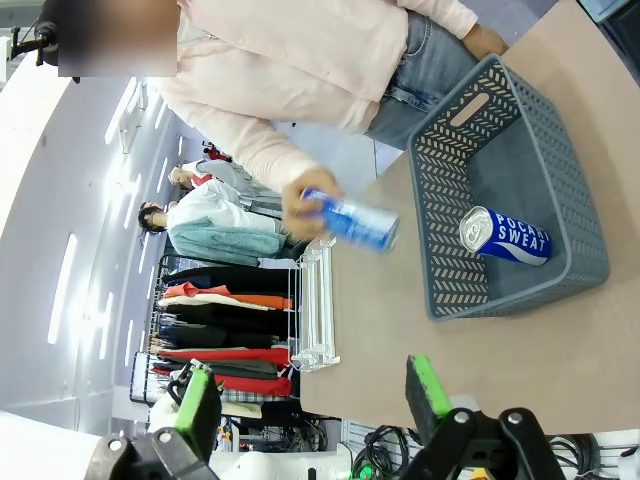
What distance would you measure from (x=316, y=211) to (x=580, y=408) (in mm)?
445

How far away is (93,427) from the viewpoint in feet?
10.03

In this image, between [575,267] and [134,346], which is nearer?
[575,267]

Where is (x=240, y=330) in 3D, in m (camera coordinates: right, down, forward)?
(-0.390, 0.406, 1.703)

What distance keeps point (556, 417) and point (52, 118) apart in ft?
10.46

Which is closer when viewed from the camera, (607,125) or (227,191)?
(607,125)

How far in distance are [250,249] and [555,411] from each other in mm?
1731

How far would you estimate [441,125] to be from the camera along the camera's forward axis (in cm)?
52.9

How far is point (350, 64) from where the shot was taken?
2.077 feet

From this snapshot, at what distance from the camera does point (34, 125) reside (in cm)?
183.7

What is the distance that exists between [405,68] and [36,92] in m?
2.48

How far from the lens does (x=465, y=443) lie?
3.54 inches

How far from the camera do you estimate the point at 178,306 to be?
5.327ft

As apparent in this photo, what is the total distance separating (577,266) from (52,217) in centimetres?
322.0

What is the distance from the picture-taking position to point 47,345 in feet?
7.77

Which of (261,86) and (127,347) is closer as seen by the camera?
(261,86)

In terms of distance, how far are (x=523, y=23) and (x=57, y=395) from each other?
418.1cm

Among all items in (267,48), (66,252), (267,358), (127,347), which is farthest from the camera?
(127,347)

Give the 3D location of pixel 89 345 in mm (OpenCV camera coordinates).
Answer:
(-2402, 1022, 3134)

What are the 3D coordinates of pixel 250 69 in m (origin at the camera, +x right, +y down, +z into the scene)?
(-0.133, -0.338, 0.624)

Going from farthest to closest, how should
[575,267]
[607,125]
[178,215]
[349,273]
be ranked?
1. [178,215]
2. [349,273]
3. [607,125]
4. [575,267]

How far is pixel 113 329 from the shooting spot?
3689 mm

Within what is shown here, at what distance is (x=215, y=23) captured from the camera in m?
0.55
